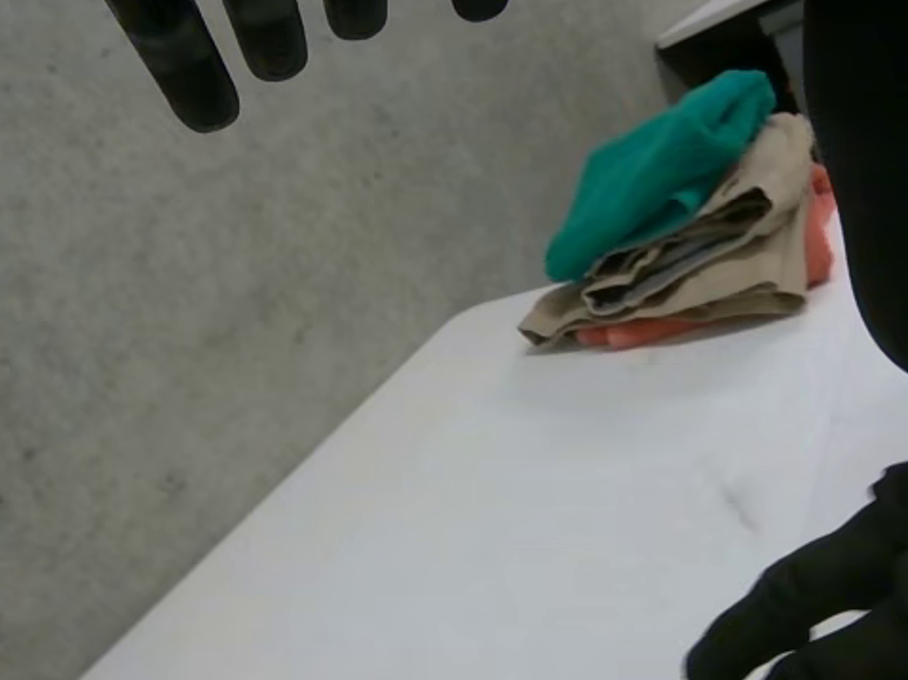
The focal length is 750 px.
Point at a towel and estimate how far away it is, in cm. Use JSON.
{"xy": [644, 185], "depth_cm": 57.1}
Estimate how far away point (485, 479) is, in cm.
54.9
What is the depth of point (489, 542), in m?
0.475
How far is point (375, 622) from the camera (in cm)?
45.7
